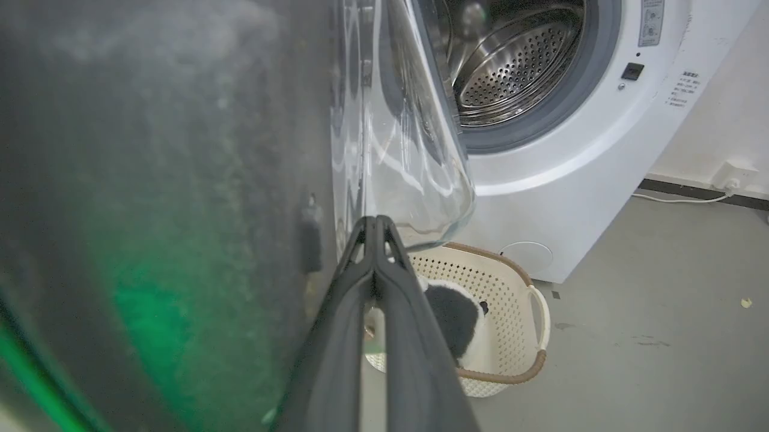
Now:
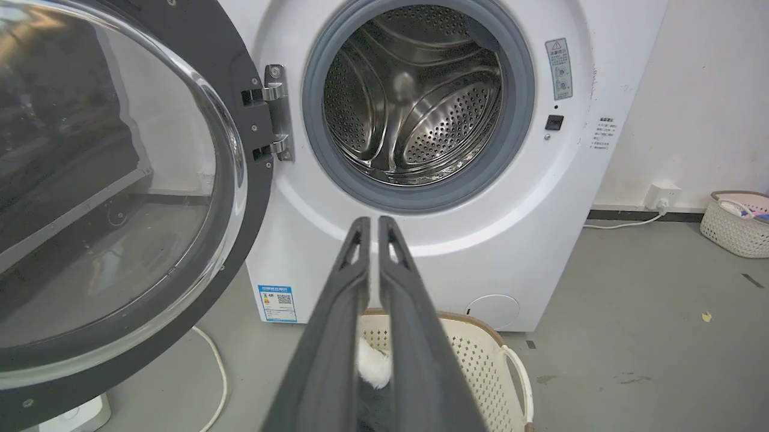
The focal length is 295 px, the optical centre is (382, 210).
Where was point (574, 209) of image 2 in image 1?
[632, 165]
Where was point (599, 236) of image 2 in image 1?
[652, 207]
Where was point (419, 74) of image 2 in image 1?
[491, 7]
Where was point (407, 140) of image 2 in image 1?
[466, 81]
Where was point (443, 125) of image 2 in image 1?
[508, 67]
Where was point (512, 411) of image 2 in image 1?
[527, 341]
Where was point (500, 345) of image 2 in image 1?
[527, 285]
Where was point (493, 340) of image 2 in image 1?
[521, 280]
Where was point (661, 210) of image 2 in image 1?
[728, 191]
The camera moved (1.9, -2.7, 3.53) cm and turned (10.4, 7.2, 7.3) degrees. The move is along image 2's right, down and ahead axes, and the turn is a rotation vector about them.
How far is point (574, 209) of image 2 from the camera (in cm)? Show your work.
In image 1: (632, 165)
Lens distortion: too large to triangulate
Depth by eye ≈ 48.2 cm
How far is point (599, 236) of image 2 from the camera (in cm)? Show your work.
In image 1: (652, 207)
Lens distortion: too large to triangulate
Depth by eye ≈ 102.7 cm
